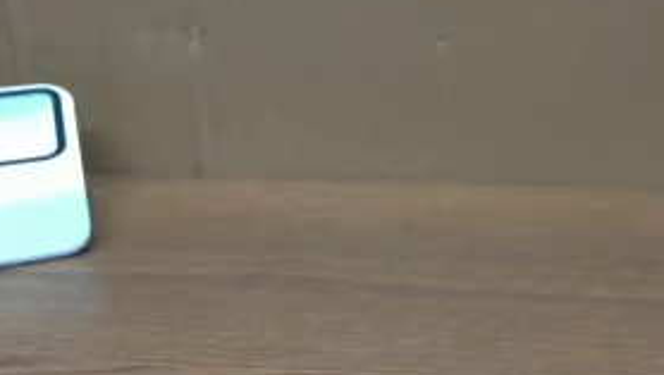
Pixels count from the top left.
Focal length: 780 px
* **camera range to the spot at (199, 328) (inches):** 17.7
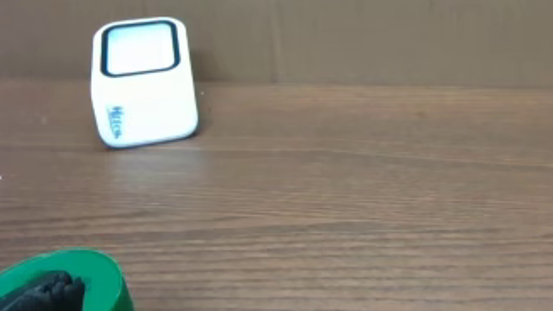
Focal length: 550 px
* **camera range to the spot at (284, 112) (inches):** 23.1
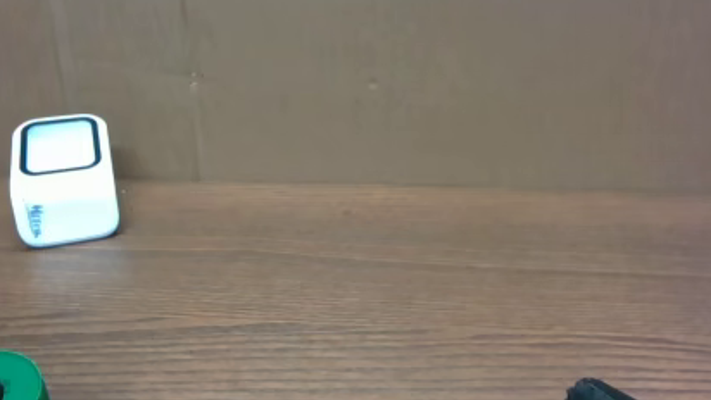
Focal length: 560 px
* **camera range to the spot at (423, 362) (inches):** 14.9
